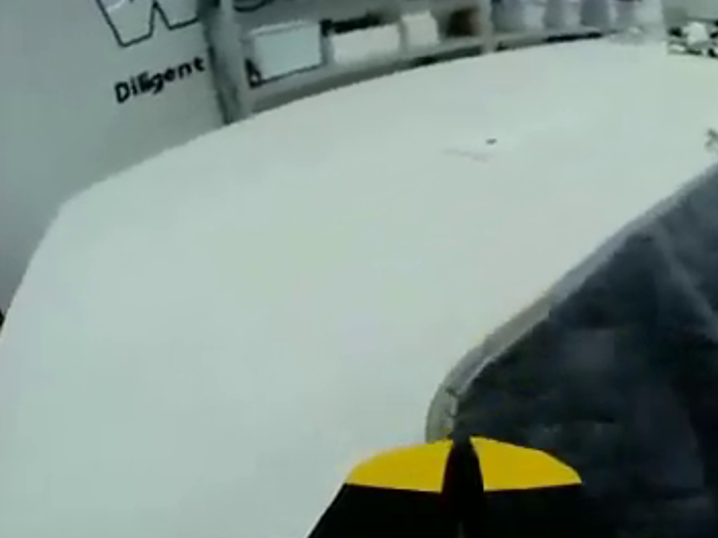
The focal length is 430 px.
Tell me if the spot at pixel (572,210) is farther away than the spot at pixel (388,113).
no
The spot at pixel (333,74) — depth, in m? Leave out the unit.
2.09
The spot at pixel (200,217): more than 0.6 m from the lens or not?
no
